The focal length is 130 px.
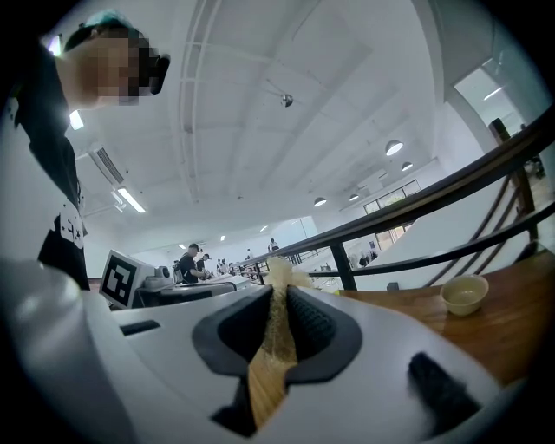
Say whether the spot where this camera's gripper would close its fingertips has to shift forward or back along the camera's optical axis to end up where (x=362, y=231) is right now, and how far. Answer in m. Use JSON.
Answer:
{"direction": "forward", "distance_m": 0.385}

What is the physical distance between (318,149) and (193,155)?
11.373 feet

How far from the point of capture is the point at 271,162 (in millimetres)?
3795

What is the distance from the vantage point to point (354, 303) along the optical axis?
6.7 cm

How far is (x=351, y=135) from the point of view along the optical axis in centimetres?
322.3

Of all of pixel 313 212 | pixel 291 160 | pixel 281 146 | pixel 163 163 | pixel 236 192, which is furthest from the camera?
pixel 313 212

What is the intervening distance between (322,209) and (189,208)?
5.23 metres

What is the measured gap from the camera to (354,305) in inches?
2.55

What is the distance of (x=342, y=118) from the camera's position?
8.814 feet

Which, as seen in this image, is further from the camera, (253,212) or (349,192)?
(349,192)

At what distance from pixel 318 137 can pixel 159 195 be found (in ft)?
16.17

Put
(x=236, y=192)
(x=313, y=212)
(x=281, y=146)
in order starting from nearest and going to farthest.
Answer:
1. (x=281, y=146)
2. (x=236, y=192)
3. (x=313, y=212)

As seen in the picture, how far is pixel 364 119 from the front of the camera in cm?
263.3

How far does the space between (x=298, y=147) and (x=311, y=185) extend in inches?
81.31

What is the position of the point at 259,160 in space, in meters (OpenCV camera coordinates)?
(-0.578, -1.771, 3.551)

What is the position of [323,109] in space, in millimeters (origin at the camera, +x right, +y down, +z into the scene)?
(1041, -2655, 2438)

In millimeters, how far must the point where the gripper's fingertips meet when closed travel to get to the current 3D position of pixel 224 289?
101

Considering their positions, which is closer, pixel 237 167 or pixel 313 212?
pixel 237 167

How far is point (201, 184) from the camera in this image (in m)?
3.46

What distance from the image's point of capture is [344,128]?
9.883 ft

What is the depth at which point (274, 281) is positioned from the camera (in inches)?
4.23

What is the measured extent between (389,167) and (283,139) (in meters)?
4.27

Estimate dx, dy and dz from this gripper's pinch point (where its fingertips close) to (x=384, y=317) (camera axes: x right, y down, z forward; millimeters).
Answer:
(60, -5, -60)

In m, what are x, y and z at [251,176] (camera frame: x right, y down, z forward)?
(-0.927, -1.475, 4.042)

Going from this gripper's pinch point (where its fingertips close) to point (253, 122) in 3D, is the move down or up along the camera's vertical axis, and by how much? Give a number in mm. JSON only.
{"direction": "up", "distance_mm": 2197}

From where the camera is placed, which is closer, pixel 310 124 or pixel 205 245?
pixel 310 124

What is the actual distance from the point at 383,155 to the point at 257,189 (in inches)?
199.39
